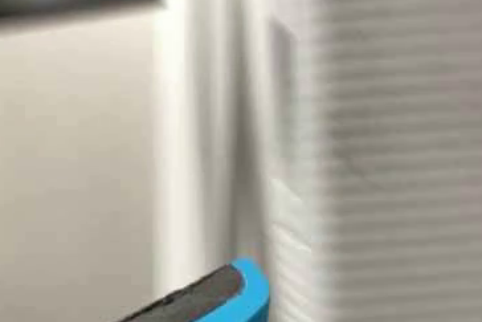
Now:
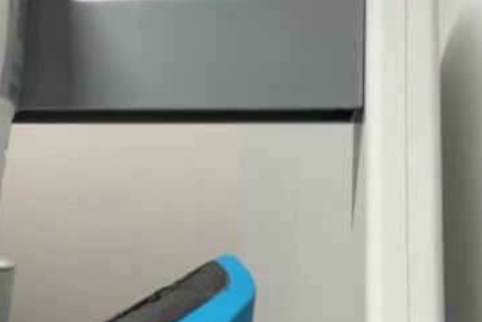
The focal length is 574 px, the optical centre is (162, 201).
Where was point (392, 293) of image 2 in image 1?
[167, 66]
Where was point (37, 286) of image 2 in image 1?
[43, 269]
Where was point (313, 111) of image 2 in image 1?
out of view
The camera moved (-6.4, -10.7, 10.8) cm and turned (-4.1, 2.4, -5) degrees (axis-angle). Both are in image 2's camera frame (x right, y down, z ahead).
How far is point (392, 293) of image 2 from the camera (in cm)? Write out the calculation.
Same point in image 1: (167, 66)
Lens distortion: small
Corrected for the turn = (167, 66) rotated by (4.1, -2.4, 5) degrees = (157, 22)
Parallax in y = 22 − 293 = -271 px
Pixels from centre = 22 − 201 = -179 px
Depth = (focal length × move down − pixels from centre × move ahead) ÷ parallax = (574 × (-10.7) − (-179) × 10.8) ÷ (-271) = (-6141.8 − (-1933.2)) ÷ (-271) = -4208.6 ÷ (-271) = 15.5 cm
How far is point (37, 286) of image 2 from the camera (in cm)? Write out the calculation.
Same point in image 1: (43, 269)
Lens distortion: small
Corrected for the turn = (43, 269) rotated by (4.1, -2.4, 5) degrees = (15, 216)
Parallax in y = 216 − 286 = -70 px
Pixels from centre = 216 − 201 = 15 px
Depth = (focal length × move down − pixels from centre × move ahead) ÷ parallax = (574 × (-10.7) − 15 × 10.8) ÷ (-70) = (-6141.8 − 162) ÷ (-70) = -6303.8 ÷ (-70) = 90.1 cm
